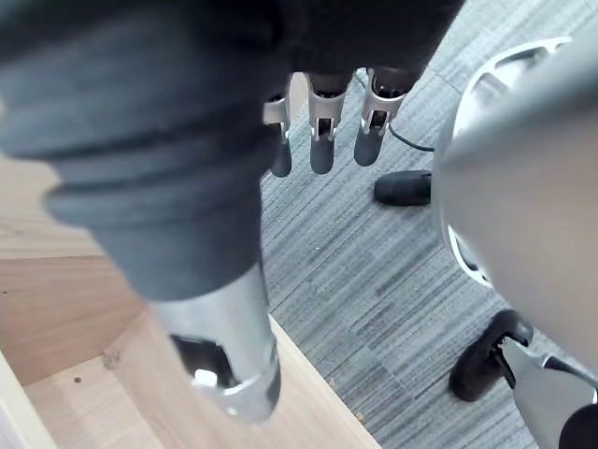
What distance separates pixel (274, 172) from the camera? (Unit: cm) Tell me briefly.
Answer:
From the viewpoint of this photo, pixel (274, 172) is 17.6 centimeters away.
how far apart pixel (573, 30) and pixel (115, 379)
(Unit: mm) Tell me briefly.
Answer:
The actual distance between pixel (573, 30) and pixel (115, 379) is close to 1149 millimeters.
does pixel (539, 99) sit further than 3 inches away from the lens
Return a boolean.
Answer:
true
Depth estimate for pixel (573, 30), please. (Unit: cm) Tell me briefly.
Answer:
The z-distance from the camera to pixel (573, 30) is 51.0 centimeters.
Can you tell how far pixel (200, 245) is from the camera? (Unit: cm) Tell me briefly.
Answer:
The estimated depth of pixel (200, 245) from the camera is 4.9 centimeters.
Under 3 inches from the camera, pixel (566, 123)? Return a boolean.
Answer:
false
